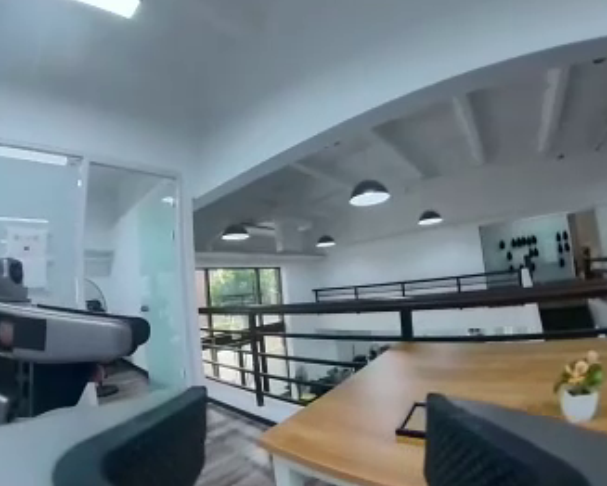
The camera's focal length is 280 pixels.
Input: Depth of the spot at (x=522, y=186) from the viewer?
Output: about 4.92 m
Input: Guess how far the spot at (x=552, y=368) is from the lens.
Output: about 0.67 m
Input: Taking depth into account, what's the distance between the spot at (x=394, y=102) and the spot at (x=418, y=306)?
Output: about 1.21 m
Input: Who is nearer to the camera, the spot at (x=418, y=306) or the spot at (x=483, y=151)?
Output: the spot at (x=418, y=306)
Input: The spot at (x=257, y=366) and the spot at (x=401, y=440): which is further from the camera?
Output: the spot at (x=257, y=366)
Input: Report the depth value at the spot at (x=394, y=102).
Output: about 1.56 m
